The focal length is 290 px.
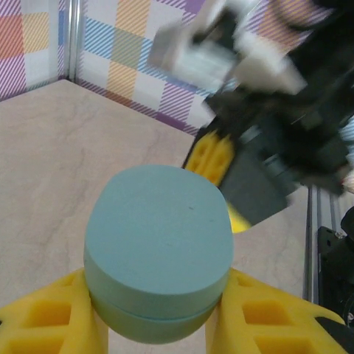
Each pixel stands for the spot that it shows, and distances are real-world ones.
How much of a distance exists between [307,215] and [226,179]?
51.6 centimetres

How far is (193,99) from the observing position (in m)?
0.78

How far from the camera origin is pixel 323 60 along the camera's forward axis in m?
0.18

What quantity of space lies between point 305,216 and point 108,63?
25.31 inches

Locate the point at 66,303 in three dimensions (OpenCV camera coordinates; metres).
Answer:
(-0.027, 0.031, 0.069)

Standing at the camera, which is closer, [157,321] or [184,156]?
[157,321]

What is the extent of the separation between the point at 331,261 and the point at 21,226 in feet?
1.59

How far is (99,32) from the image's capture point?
778 mm

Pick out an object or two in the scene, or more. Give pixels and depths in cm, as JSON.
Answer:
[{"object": "teal oval charging case", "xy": [159, 243], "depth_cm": 7.1}]

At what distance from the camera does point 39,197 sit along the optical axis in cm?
44.8

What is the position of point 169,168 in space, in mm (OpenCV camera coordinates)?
(-3, -3, 92)

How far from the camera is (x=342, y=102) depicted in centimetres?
18.1

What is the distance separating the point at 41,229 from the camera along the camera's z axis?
403 mm

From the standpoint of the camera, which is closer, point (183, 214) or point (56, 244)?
point (183, 214)

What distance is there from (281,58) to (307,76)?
0.03 m

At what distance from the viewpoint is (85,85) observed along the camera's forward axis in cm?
87.8

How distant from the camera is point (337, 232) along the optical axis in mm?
574

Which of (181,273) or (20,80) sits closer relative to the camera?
(181,273)
